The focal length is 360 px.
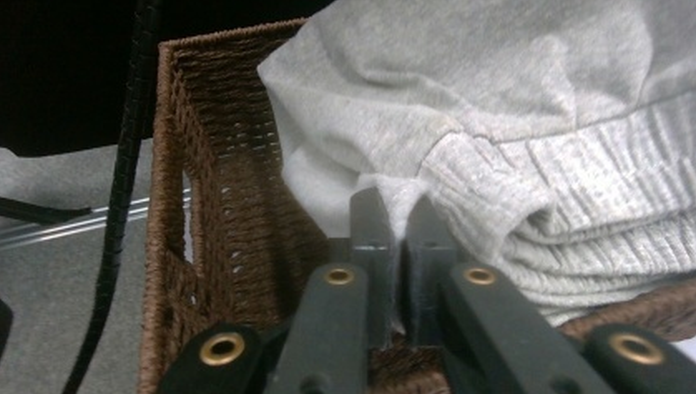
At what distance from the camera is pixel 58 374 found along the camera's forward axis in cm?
86.0

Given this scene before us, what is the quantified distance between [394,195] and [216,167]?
0.257 m

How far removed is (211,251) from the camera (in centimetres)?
22.2

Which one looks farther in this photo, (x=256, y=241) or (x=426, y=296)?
(x=256, y=241)

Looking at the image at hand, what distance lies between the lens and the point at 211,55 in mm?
271

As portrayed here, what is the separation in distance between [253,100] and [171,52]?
0.072 metres

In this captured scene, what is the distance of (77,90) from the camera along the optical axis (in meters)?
1.002

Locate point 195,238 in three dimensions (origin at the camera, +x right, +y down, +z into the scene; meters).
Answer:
(-0.086, 0.023, 0.202)

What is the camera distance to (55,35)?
0.854 meters

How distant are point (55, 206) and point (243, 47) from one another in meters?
1.321

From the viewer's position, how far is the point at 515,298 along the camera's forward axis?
0.063 metres

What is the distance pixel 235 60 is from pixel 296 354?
10.77 inches

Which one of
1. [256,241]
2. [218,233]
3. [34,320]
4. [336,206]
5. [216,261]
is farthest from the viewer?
[34,320]

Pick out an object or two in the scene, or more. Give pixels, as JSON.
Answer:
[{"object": "ribbed waistband", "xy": [529, 215]}]

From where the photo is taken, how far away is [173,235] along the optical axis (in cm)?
16.1

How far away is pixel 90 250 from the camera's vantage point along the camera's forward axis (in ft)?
3.596

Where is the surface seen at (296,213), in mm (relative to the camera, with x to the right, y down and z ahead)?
(-43, 14, 302)

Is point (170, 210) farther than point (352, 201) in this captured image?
Yes
